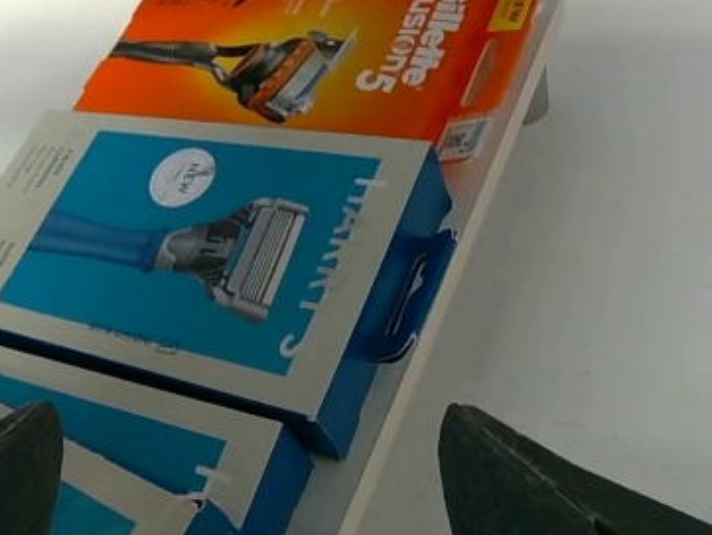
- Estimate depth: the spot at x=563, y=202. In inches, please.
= 14.8
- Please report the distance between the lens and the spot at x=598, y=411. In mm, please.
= 317
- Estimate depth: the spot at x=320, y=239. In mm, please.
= 269
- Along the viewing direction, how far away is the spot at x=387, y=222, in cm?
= 26.7
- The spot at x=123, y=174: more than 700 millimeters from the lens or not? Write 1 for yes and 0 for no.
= 0
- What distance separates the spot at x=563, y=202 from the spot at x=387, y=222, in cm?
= 14.0
